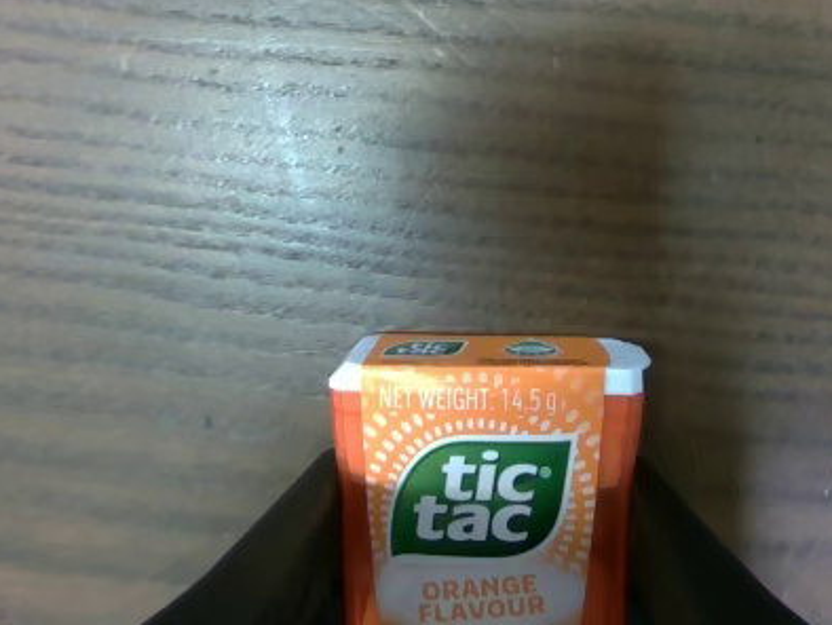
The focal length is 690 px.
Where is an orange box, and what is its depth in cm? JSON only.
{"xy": [488, 421], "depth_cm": 7.6}
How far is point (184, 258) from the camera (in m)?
0.096
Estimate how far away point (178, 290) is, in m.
0.096
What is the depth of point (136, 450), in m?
0.099
